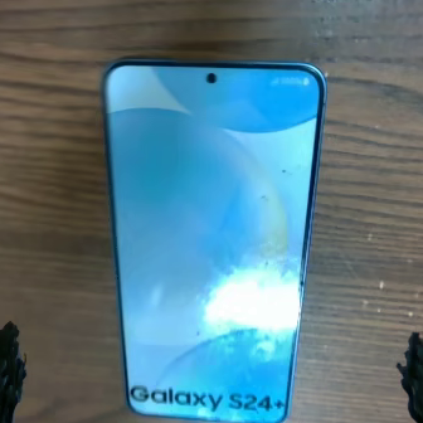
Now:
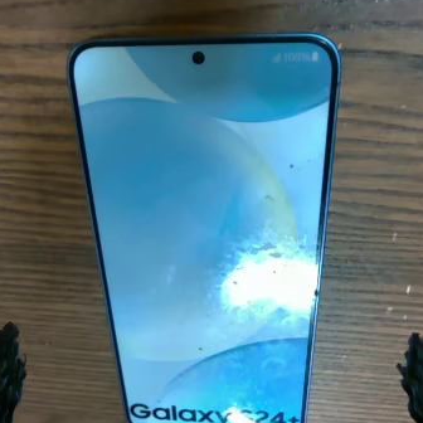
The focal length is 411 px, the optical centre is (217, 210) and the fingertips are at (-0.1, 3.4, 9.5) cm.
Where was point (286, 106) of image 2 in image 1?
[281, 121]
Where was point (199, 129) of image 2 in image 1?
[208, 137]
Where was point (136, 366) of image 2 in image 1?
[140, 350]
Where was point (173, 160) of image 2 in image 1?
[185, 163]
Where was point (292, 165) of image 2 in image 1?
[284, 170]
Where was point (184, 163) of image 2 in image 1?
[194, 165]
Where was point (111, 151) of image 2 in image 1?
[133, 153]
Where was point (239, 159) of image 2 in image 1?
[240, 164]
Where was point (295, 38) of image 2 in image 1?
[290, 66]
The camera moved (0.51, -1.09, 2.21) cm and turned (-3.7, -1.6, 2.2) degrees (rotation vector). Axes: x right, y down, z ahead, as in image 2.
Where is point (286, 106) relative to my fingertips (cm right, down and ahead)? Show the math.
Match in image 1: (281, 121)
Lens distortion: small
Corrected for the turn = (281, 121) rotated by (3.7, 1.6, -2.2) degrees = (290, 90)
Parallax in y = 90 − 106 = -16 px
Pixels from centre = 90 − 210 = -120 px
Depth = (focal length × move down − pixels from centre × move ahead) ÷ parallax = (411 × (-1.09) − (-120) × 2.21) ÷ (-16) = (-447.99 − (-265.2)) ÷ (-16) = -182.79 ÷ (-16) = 11.4 cm
Right of the camera = (x − centre x) × depth ÷ focal length = (286 − 217) × 11.4 ÷ 411 = 1.9 cm
Down from the camera = (y − centre y) × depth ÷ focal length = (106 − 210) × 11.4 ÷ 411 = -2.9 cm
Offset = (right, down, depth) − fingertips = (1.9, -2.9, 11.4) − (-0.1, 3.4, 9.5) = (2.0, -6.3, 1.9) cm
Between the fingers? no
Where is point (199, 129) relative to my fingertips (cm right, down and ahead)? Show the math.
Match in image 1: (208, 137)
Lens distortion: small, but the parallax is too slight for a reliable depth
Depth ≈ 11.6 cm
Right of the camera = (x − centre x) × depth ÷ focal length = (199 − 217) × 11.6 ÷ 411 = -0.5 cm
Down from the camera = (y − centre y) × depth ÷ focal length = (129 − 210) × 11.6 ÷ 411 = -2.3 cm
Offset = (right, down, depth) − fingertips = (-0.5, -2.3, 11.6) − (-0.1, 3.4, 9.5) = (-0.4, -5.7, 2.1) cm
Between the fingers? no
